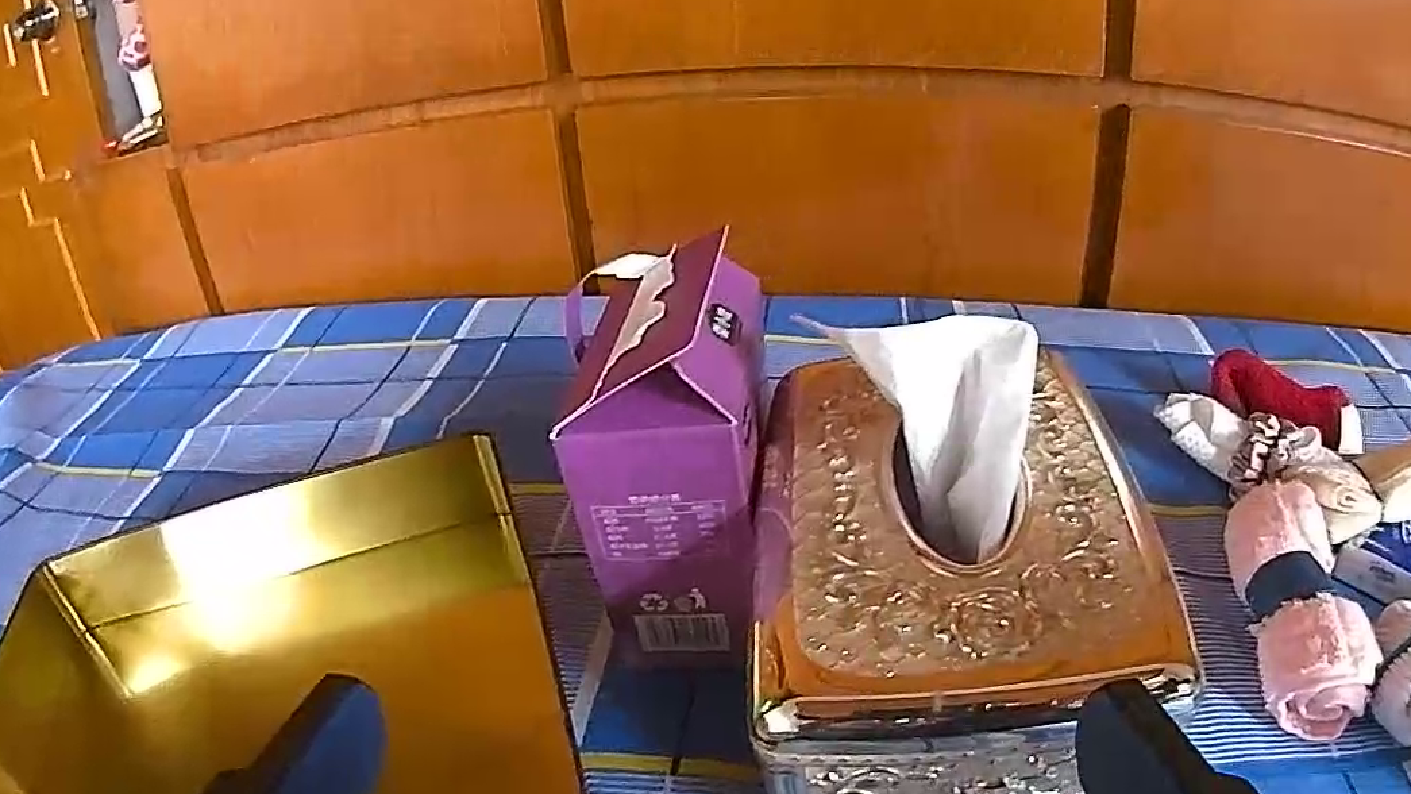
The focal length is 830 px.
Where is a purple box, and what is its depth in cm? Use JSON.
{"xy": [656, 435], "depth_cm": 25.2}
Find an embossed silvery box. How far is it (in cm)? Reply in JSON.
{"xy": [920, 690], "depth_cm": 18.8}
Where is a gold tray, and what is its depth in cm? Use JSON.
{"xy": [154, 654], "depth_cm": 33.7}
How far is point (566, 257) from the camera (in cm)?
61.3
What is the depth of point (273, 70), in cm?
54.0
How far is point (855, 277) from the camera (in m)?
0.592
